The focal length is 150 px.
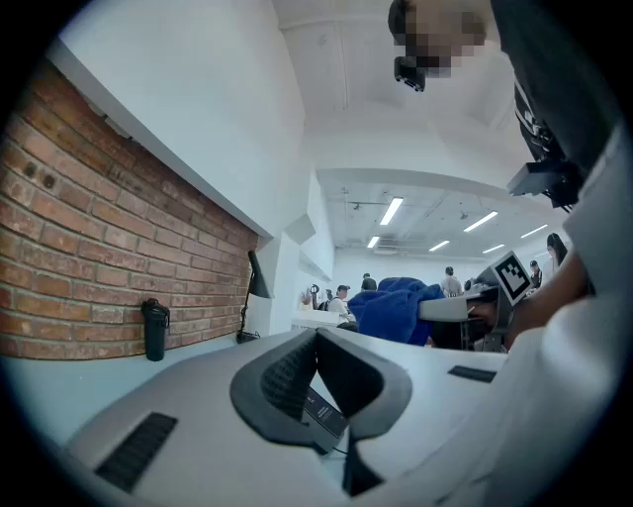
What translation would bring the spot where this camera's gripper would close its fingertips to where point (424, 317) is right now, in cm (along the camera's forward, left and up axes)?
(5.0, -13.2, -3.2)

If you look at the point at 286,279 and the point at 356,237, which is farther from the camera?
the point at 356,237

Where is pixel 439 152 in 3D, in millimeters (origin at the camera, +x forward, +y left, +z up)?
(1203, -1377, 1118)

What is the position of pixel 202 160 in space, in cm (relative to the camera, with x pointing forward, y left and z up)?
(40.9, 41.1, 32.6)

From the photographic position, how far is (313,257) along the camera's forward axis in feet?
7.69

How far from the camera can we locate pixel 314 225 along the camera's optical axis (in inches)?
51.51

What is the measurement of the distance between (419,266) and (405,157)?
5328mm

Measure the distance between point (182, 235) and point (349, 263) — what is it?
5339mm

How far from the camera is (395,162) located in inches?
48.25

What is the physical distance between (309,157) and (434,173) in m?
1.24

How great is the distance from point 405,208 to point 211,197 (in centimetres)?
432.5

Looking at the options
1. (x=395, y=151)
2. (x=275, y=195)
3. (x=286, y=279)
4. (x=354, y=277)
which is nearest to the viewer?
(x=275, y=195)

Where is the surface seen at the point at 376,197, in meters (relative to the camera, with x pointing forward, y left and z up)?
(3.443, -1.478, 1.343)

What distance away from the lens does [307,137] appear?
4.806 ft

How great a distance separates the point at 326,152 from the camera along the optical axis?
4.454ft

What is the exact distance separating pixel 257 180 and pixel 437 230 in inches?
232.97

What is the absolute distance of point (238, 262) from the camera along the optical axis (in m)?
0.87

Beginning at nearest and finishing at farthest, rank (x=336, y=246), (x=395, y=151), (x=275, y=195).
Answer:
1. (x=275, y=195)
2. (x=395, y=151)
3. (x=336, y=246)

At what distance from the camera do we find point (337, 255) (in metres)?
5.63

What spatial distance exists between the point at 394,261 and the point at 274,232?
544.6 cm

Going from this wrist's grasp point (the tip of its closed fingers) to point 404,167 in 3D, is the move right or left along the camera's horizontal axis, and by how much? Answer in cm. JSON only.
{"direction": "right", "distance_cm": 82.7}

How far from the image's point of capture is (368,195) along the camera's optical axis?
3.41 metres

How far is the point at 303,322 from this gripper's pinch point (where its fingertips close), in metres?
1.62

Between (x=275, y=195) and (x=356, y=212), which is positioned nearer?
(x=275, y=195)

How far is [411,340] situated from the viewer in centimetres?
16.5

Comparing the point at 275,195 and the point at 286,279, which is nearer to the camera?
the point at 275,195

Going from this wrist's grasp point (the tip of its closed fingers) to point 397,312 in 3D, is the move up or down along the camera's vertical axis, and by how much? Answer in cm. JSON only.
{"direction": "down", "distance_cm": 2.0}
